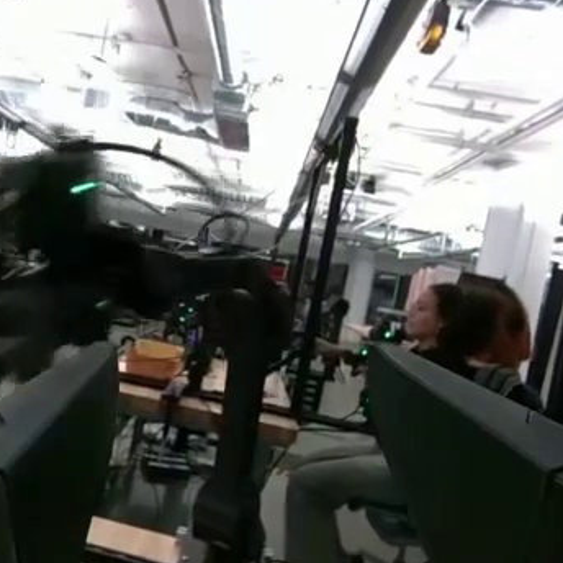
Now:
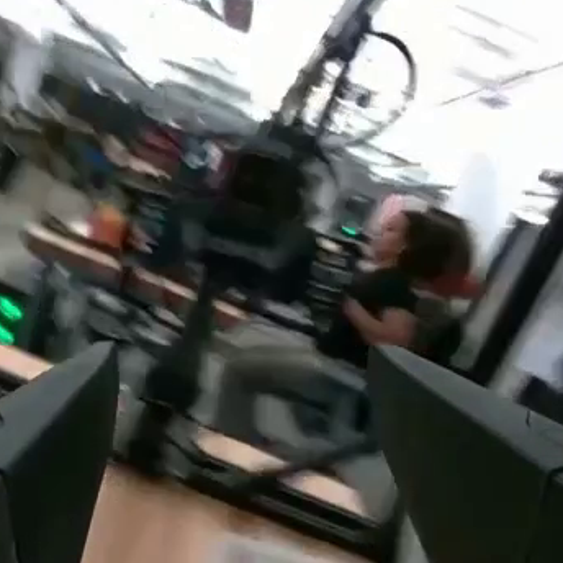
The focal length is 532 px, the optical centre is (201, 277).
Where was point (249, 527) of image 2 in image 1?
out of view
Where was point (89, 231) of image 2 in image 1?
[126, 365]
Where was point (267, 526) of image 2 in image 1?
out of view
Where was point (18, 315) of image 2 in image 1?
hidden
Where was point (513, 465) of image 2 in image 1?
on the gripper
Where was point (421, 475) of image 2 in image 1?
on the gripper
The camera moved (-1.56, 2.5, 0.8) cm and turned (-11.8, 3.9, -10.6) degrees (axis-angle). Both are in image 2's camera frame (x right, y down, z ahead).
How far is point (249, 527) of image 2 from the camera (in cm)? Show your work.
Same point in image 1: out of view, so can't triangulate
Depth by eye ≈ 69.7 cm
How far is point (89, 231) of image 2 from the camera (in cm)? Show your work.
Same point in image 1: (126, 365)
Lens distortion: small
Corrected for the turn = (126, 365) rotated by (11.8, -3.9, 10.6) degrees = (85, 237)
Disparity in y = 237 − 231 = 6 px, too small to triangulate
Depth by eye ≈ 206.6 cm
